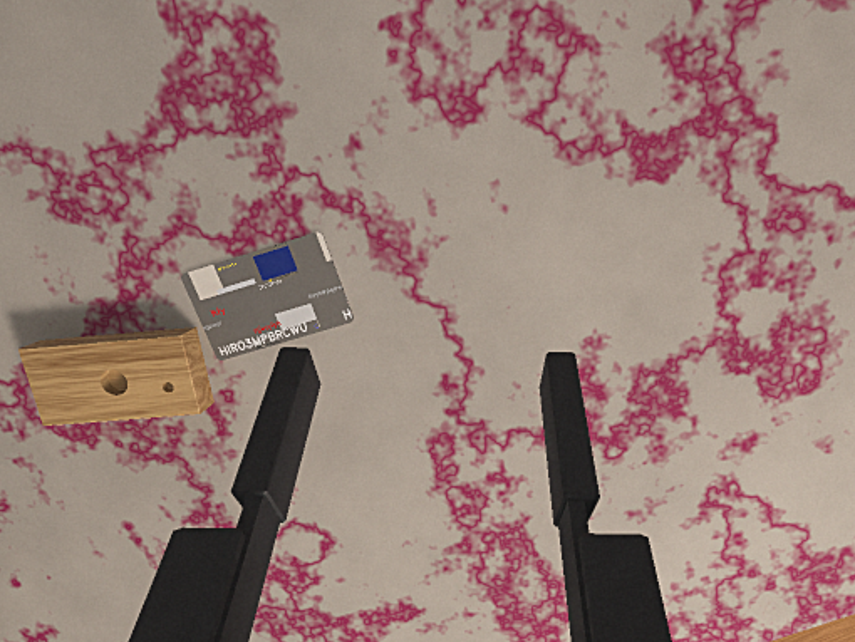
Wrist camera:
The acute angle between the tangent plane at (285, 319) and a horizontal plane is 0°.
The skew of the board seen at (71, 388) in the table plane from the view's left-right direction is 7°.
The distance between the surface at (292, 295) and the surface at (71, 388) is 0.14 m.
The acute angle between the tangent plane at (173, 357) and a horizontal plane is 0°.
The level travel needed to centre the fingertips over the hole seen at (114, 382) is 0.20 m.
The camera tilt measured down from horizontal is 73°.
